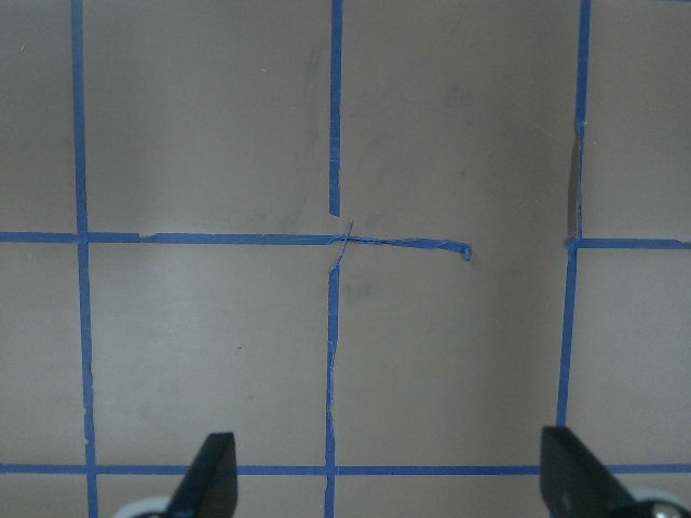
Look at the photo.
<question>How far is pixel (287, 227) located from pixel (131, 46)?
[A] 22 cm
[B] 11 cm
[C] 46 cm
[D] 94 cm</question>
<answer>A</answer>
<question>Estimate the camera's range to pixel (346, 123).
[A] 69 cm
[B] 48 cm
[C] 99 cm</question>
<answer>B</answer>
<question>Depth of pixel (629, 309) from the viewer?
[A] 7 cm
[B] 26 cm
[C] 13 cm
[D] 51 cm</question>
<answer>D</answer>
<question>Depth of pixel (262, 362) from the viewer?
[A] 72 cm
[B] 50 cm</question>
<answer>B</answer>
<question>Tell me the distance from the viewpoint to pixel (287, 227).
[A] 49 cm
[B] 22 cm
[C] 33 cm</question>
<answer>A</answer>
